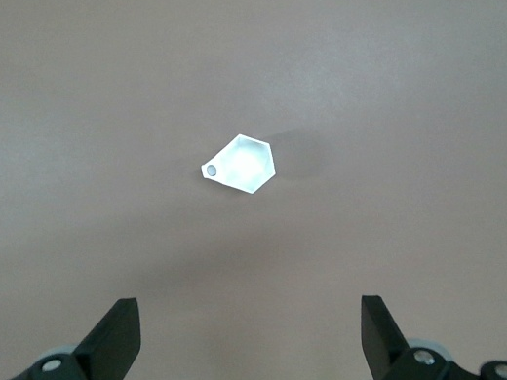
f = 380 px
Measured across, the cup near [243, 165] comes to 10.6 cm.
As far as I can tell, the cup near [243, 165] is 64.7 cm from the camera.
